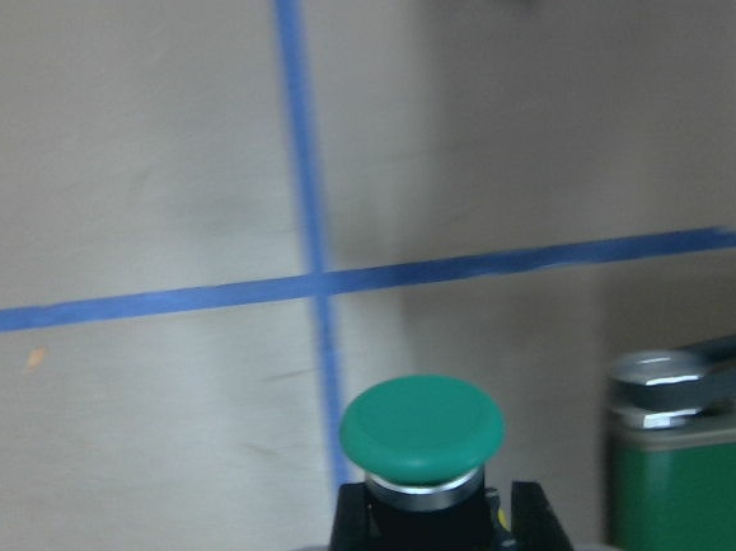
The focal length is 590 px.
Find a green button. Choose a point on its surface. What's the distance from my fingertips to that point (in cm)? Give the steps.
Where the fingertips would meet: pixel (438, 518), depth: about 16.0 cm
Green button: pixel (416, 431), depth: about 13.5 cm
Ahead = object depth - fingertip depth = 13.5 - 16.0 = -2.5 cm
Right of the fingertips: about -0.7 cm
Down from the fingertips: about -2.9 cm
Straight-line distance = sqrt(ahead^2 + right^2 + down^2) = sqrt((-2.5)^2 + (-0.7)^2 + (-2.9)^2) = 3.9 cm
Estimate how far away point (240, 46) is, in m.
0.243
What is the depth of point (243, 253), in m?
0.267
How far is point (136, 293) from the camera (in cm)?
27.1
